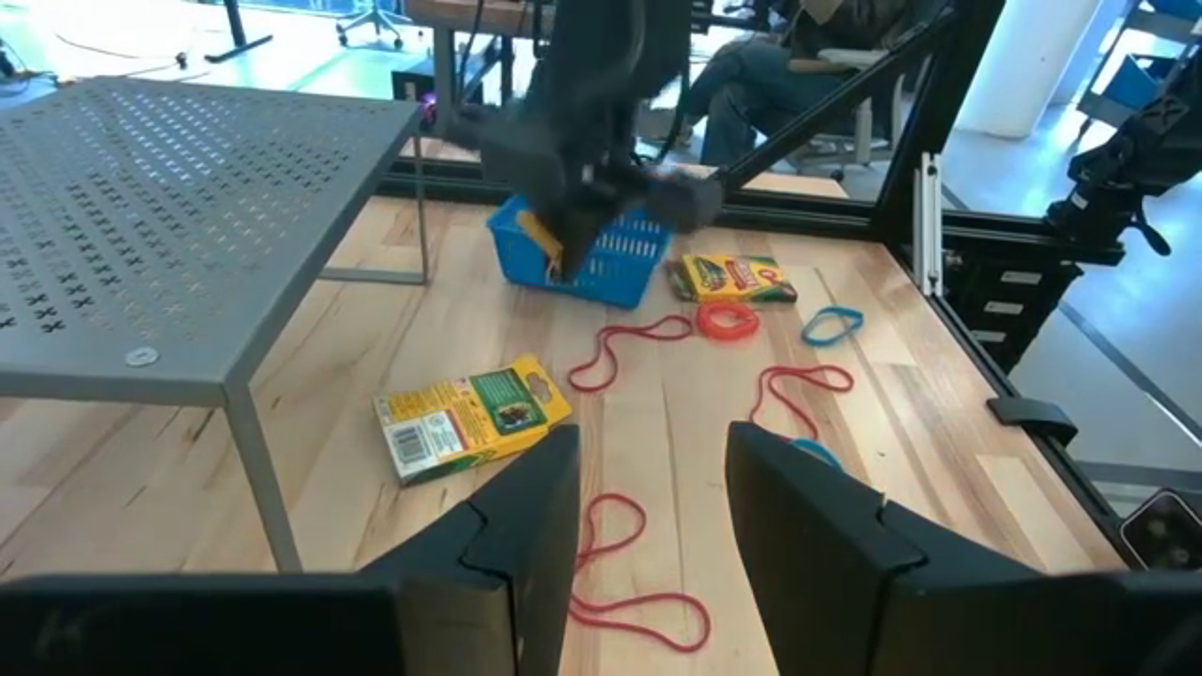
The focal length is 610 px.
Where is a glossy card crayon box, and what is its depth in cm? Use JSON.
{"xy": [470, 417], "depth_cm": 39.6}
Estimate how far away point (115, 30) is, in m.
3.517
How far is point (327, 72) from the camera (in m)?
3.558
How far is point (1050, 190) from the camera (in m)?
3.143
